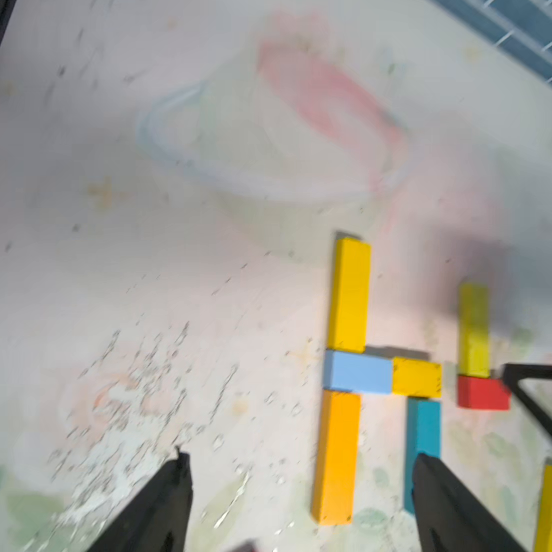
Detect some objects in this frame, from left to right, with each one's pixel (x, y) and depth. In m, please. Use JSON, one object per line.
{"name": "yellow block", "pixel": [332, 502], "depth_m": 0.254}
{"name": "yellow block", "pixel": [347, 322], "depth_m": 0.282}
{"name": "light blue block", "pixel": [352, 372], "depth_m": 0.276}
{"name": "yellow block", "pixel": [411, 377], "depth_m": 0.300}
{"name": "light blue block", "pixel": [423, 426], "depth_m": 0.300}
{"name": "yellow block", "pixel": [474, 318], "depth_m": 0.345}

